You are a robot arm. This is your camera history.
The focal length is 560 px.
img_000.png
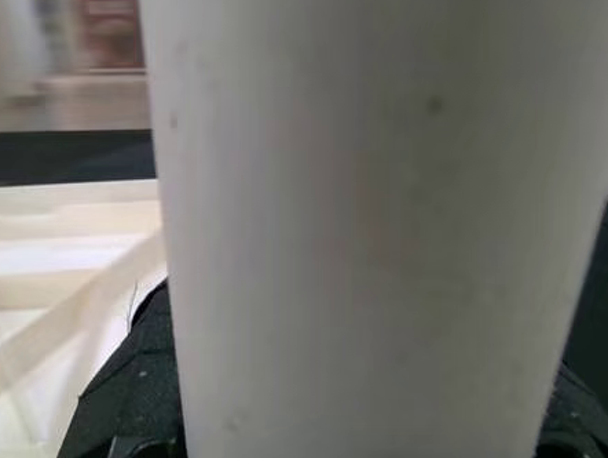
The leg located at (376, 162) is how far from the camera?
44 mm
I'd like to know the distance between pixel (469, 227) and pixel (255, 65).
22 mm
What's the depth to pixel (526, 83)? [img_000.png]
43 mm
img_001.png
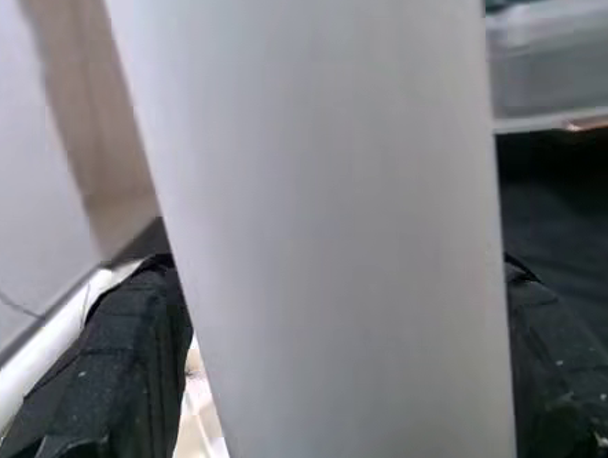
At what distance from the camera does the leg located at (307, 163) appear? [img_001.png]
55 mm
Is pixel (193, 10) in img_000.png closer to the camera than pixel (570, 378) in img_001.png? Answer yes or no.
Yes
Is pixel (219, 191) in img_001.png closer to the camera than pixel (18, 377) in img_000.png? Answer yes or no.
Yes
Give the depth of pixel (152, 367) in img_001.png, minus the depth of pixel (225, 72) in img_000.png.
27 mm
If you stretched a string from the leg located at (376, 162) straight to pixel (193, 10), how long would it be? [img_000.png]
19 mm
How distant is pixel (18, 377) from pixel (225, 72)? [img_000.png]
352 mm
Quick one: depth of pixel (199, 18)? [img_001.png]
54 mm
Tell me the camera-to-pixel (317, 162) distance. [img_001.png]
55 mm
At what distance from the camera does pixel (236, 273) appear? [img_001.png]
60 mm
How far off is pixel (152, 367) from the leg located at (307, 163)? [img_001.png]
35 mm
